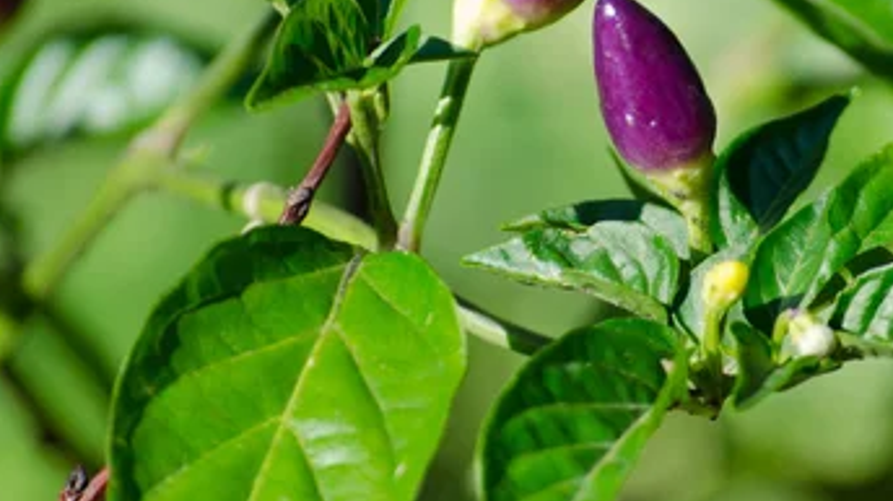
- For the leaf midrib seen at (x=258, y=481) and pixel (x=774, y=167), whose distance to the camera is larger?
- Pixel (x=774, y=167).
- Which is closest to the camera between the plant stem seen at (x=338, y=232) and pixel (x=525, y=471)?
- Pixel (x=525, y=471).
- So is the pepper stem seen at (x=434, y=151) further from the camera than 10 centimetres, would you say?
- Yes.
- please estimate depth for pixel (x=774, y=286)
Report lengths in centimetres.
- 24.2 centimetres.
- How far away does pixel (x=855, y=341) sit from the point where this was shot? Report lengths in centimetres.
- 23.2 centimetres.
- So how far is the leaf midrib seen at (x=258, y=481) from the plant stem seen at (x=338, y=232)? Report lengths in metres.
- 0.037 metres.
